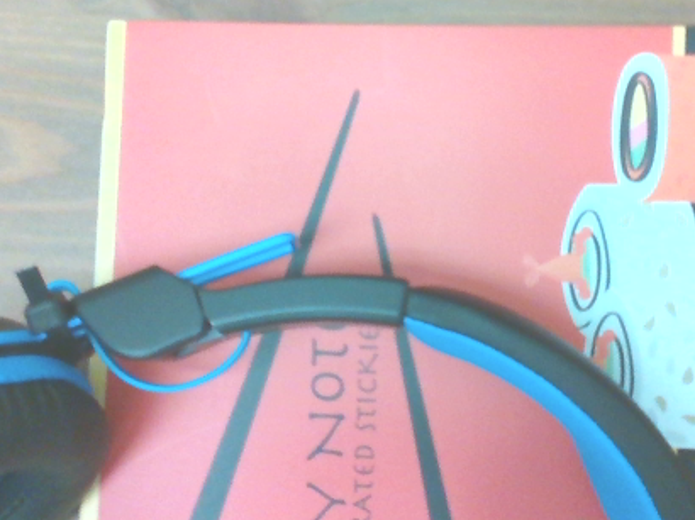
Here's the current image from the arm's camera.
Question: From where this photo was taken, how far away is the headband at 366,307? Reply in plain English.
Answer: The headband at 366,307 lies at roughly 17.4 cm from the camera.

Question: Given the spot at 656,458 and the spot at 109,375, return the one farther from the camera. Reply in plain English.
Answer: Between the spot at 656,458 and the spot at 109,375, the more distant from the lens is the spot at 109,375.

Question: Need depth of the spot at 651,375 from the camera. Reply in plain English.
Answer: By my estimate, the spot at 651,375 is 19.6 cm from the camera.

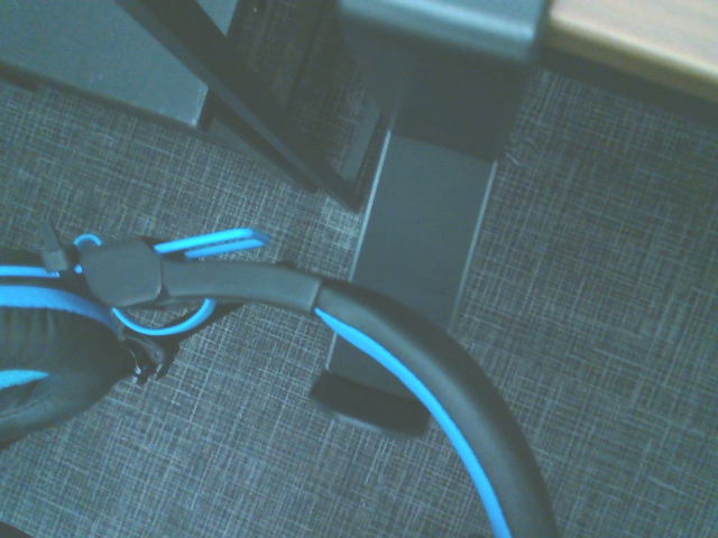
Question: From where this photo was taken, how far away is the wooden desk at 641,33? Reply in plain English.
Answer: The wooden desk at 641,33 lies at roughly 12.4 cm from the camera.

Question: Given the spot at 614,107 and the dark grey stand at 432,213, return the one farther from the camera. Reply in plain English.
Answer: Between the spot at 614,107 and the dark grey stand at 432,213, the more distant from the lens is the spot at 614,107.

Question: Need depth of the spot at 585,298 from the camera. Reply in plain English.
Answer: By my estimate, the spot at 585,298 is 84.0 cm from the camera.

